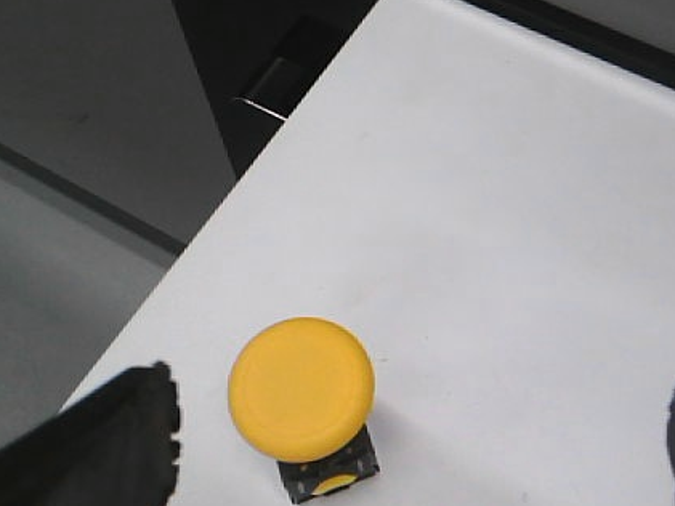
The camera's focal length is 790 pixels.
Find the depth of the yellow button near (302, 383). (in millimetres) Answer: 205
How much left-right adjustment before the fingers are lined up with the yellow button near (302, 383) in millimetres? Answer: 31 left
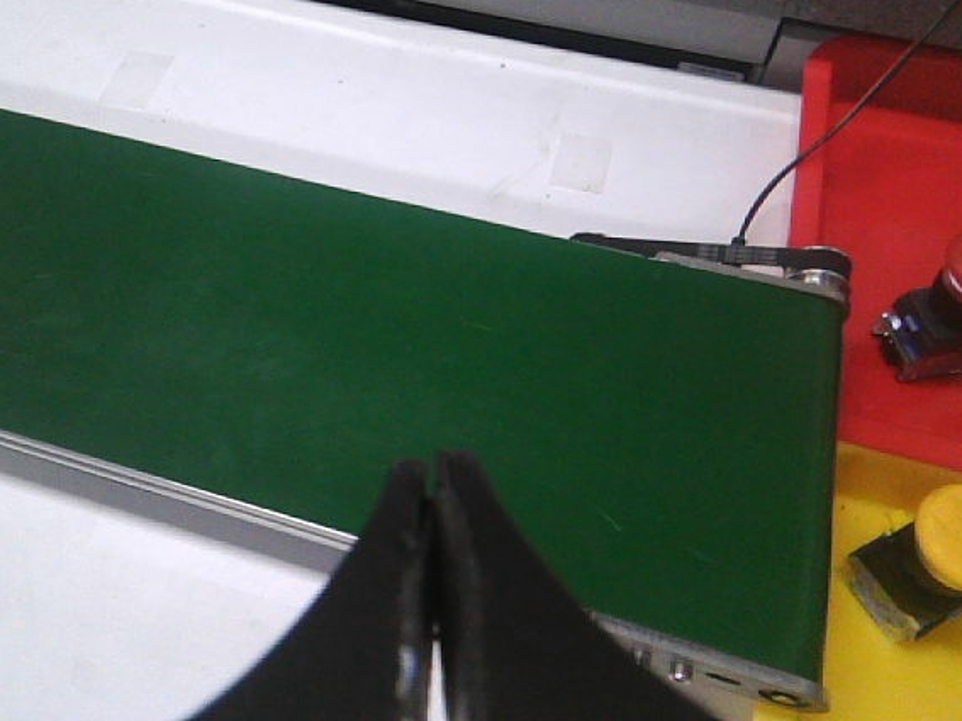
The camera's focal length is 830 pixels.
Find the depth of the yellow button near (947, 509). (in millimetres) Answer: 290
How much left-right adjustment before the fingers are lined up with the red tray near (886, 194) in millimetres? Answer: 245 right
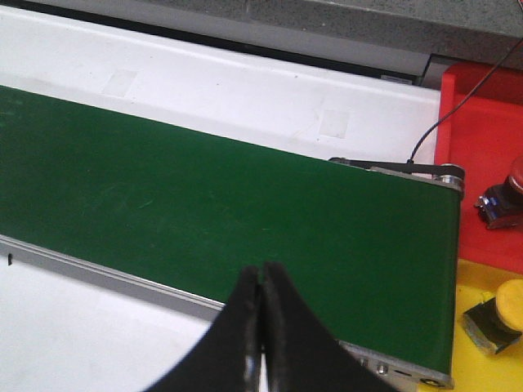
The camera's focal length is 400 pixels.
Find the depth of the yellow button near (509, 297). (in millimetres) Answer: 282
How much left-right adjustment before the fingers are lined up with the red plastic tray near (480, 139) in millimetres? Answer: 243 right
